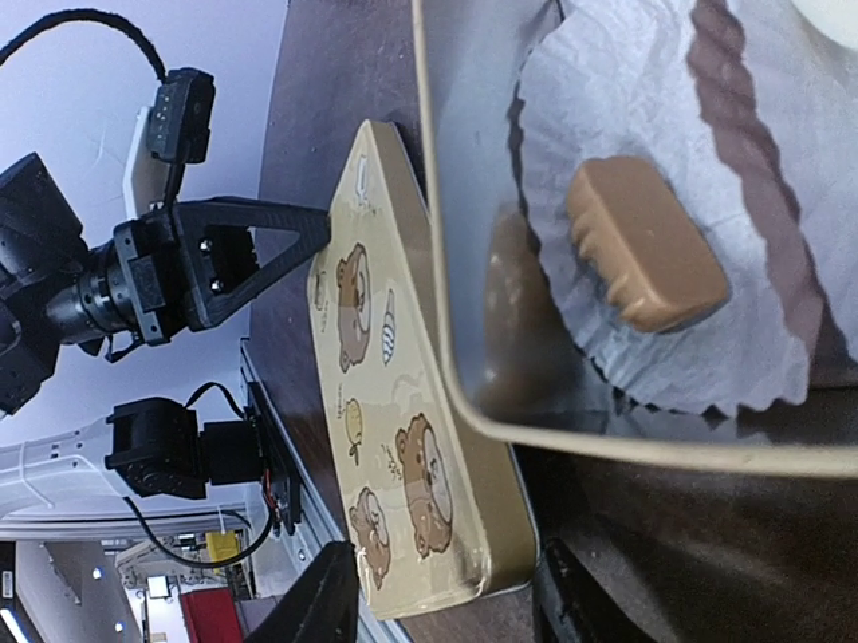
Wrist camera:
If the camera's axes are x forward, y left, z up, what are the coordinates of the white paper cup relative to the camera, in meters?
(0.079, -0.039, 0.039)
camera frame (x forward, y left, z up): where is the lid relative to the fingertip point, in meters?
(0.050, 0.014, 0.028)
